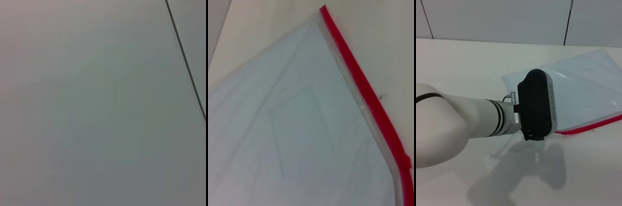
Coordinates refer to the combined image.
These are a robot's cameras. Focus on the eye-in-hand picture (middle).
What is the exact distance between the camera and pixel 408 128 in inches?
8.73

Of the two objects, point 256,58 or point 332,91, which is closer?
point 332,91

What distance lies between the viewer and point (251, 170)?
0.29m

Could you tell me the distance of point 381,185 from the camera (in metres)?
0.21

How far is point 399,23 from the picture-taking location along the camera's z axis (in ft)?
0.92

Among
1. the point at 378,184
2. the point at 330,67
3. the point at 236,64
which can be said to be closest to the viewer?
the point at 378,184

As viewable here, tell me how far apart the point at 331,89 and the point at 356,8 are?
0.11m

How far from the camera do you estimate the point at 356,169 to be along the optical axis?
0.743ft

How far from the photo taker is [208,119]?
14.93 inches

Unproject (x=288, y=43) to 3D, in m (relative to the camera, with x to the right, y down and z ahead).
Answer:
(-0.031, -0.083, 0.363)

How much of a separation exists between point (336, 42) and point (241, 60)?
0.17 meters

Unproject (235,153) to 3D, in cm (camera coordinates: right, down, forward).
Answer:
(-9.1, 6.2, 31.3)

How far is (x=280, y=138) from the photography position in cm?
28.8

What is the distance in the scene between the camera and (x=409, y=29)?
0.885 ft

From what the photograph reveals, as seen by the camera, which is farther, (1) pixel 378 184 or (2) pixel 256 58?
(2) pixel 256 58

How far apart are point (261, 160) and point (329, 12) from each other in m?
0.21

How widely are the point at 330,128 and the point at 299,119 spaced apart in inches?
1.64
